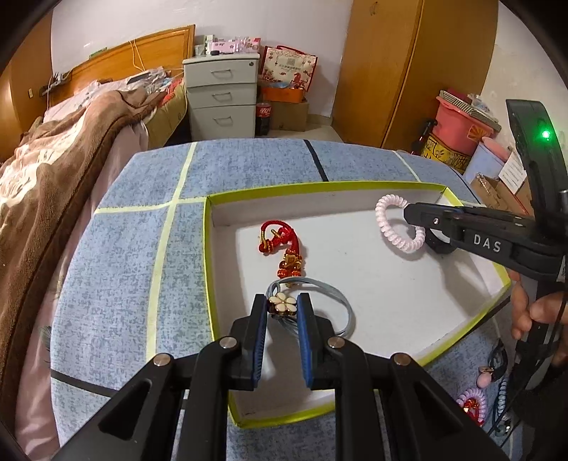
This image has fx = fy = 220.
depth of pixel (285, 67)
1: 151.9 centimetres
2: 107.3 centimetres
2
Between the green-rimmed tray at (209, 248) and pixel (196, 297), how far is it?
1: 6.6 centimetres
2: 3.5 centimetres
2
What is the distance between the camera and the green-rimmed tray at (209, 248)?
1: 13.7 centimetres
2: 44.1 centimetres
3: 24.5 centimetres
1
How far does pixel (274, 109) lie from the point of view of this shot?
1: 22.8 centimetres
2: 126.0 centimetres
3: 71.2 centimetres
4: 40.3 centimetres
2
